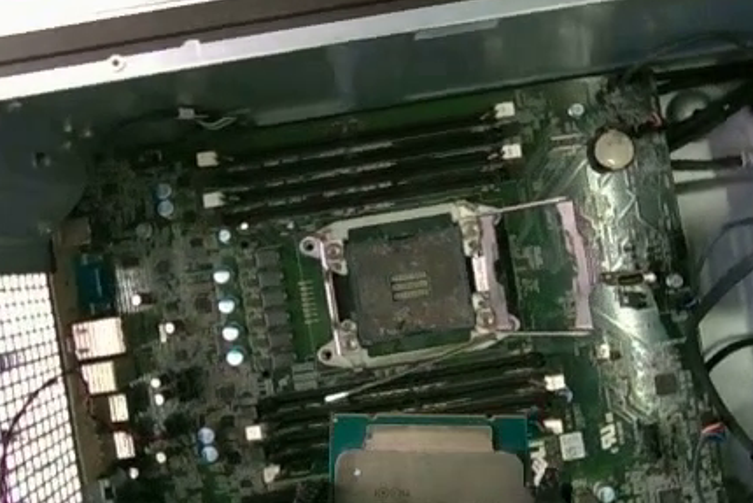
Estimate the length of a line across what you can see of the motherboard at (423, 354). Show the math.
Real span ≈ 28.1 cm
Edge pixels: (123, 383), (679, 330)
Span in pixels = √((679 − 123)² + (383 − 330)²) = 559 px
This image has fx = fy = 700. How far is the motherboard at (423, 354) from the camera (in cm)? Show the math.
Distance from the camera = focal length × real span ÷ span in pixels = 700 × 28.1 ÷ 559 = 35.2 cm
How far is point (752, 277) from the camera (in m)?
0.372
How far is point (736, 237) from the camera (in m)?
0.371
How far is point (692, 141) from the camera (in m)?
0.374
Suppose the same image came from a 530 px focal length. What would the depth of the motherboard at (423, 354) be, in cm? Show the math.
Distance from the camera = focal length × real span ÷ span in pixels = 530 × 28.1 ÷ 559 = 26.6 cm
